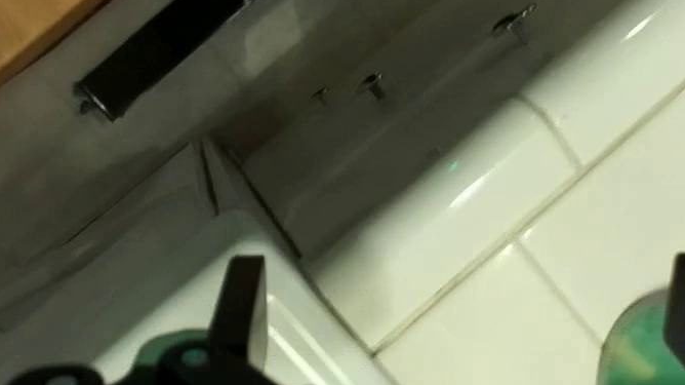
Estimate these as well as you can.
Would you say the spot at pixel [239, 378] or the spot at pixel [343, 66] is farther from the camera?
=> spot at pixel [343, 66]
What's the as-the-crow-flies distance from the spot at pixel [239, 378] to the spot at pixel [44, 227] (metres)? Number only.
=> 1.163
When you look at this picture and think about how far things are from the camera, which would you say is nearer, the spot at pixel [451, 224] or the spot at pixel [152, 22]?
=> spot at pixel [451, 224]
